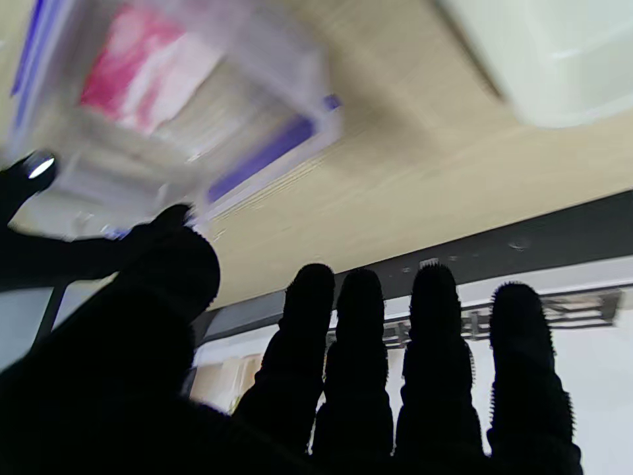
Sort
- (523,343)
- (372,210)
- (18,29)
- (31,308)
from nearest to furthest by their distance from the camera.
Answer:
(523,343)
(18,29)
(372,210)
(31,308)

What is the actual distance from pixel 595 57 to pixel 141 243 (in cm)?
35.4

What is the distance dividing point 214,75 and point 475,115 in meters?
0.204

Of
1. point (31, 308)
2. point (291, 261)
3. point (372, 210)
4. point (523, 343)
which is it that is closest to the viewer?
point (523, 343)

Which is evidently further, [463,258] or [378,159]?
[463,258]

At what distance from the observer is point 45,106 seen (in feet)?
0.934

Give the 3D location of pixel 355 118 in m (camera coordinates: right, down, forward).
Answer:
(0.032, -0.098, 0.296)

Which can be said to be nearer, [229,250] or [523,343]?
[523,343]

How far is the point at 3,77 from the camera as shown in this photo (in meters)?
0.258

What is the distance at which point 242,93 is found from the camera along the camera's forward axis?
0.264 metres

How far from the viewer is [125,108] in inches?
11.11

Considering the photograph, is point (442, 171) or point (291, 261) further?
point (291, 261)

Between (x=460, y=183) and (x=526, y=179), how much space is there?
0.066 metres

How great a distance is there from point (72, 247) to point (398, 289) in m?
0.447

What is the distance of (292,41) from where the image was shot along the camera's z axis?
9.06 inches

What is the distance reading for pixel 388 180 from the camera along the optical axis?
38.8 centimetres

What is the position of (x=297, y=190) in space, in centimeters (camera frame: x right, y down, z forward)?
(-2.0, -5.2, 40.4)

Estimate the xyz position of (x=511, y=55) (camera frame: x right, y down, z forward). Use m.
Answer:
(0.103, -0.096, 0.189)

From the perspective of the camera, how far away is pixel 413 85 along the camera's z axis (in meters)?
0.263

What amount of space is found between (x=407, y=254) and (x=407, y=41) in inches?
15.58

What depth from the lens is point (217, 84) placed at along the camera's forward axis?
0.257 meters

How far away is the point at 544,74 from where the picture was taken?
0.678ft

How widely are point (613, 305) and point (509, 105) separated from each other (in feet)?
0.818
